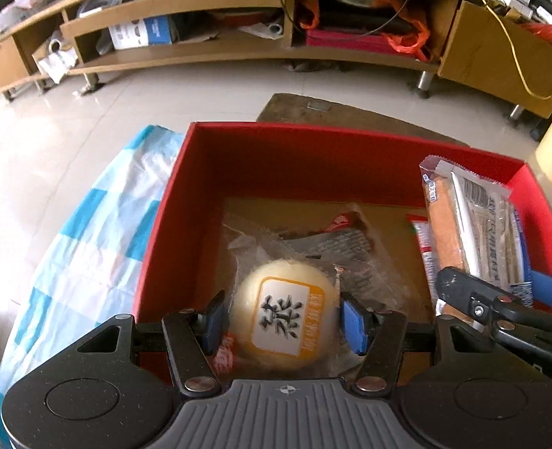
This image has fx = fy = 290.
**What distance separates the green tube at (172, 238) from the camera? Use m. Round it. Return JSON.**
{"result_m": null}

**What is the distance between the camera and the shared red box at (358, 163)? Use m. Round it. Return JSON.**
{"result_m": 0.20}

